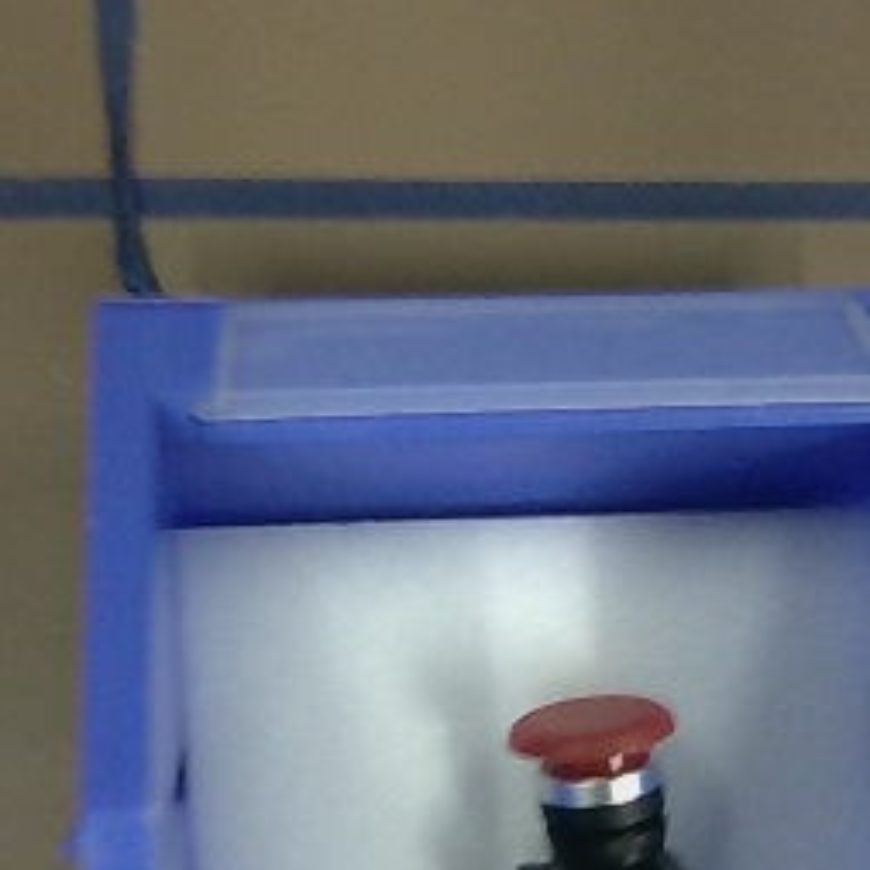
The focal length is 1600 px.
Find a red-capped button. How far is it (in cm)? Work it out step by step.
Position in the image: (596, 737)
Opposite edges: (510, 749), (670, 726)
Span in the image = sqrt((670 - 510)**2 + (749 - 726)**2) = 162 px
Real span ~ 3.6 cm
Distance from the camera = focal length * real span / span in the image = 1600 * 3.6 / 162 = 35.6 cm
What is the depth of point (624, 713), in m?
0.366
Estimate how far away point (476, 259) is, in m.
0.402
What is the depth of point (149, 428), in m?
0.321
